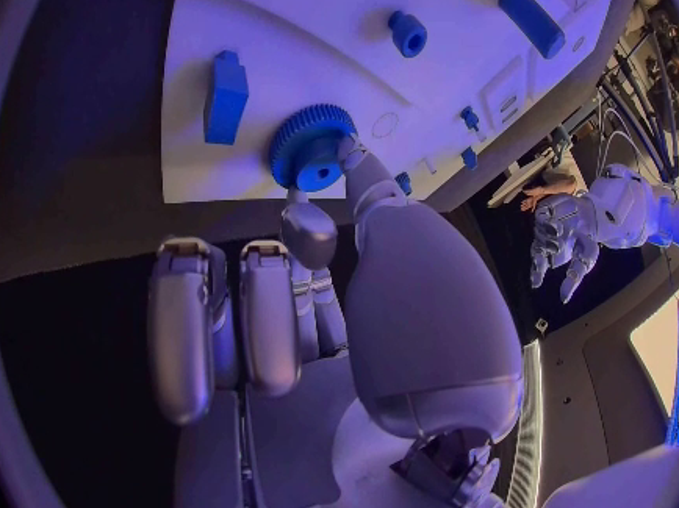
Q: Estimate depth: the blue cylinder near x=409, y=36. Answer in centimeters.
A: 6.5 centimeters
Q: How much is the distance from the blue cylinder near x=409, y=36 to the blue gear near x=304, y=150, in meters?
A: 0.073 meters
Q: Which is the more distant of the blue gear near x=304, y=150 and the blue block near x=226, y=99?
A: The blue gear
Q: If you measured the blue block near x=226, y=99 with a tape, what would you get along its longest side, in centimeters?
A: 3.0 centimeters
